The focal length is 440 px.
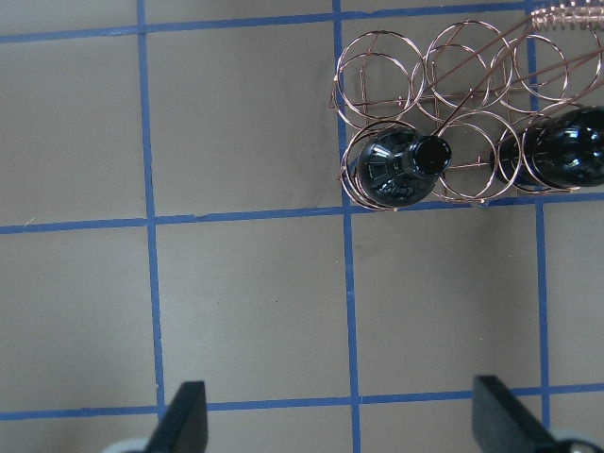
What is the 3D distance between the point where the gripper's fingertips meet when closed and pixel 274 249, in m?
0.392

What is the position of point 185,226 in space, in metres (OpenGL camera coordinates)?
(-0.153, -0.003, -0.547)

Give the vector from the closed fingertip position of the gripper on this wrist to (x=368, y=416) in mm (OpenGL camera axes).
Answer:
(66, -184, -391)

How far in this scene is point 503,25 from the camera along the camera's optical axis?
540mm

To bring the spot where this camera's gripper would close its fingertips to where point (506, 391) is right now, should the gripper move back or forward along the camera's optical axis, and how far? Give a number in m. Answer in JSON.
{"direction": "back", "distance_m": 0.028}

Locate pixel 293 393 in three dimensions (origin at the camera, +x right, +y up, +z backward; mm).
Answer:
(-19, -214, -551)

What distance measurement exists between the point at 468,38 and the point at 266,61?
0.827ft

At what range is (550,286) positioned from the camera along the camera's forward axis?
1.783ft

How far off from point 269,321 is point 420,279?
0.644 ft

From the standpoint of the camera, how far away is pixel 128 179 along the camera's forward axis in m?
0.546

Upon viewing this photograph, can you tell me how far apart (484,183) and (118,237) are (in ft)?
1.514

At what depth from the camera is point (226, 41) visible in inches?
21.28

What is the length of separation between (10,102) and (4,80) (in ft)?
0.094

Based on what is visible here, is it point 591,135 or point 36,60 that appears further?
point 36,60

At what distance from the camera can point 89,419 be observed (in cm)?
55.5

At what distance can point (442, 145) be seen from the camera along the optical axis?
11.25 inches

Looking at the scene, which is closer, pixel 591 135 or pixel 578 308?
pixel 591 135

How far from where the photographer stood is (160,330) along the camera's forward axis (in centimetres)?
55.1

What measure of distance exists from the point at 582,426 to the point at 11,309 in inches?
29.13

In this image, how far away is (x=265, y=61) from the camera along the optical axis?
541mm

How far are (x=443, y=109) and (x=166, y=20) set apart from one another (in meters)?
0.361

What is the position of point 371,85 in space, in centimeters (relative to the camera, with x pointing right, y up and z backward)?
(7.9, 17.2, -54.1)

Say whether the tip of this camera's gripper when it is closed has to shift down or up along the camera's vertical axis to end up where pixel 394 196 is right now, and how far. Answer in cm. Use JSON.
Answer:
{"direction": "up", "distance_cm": 8.3}

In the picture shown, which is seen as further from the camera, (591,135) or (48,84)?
(48,84)

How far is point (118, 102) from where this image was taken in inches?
21.39
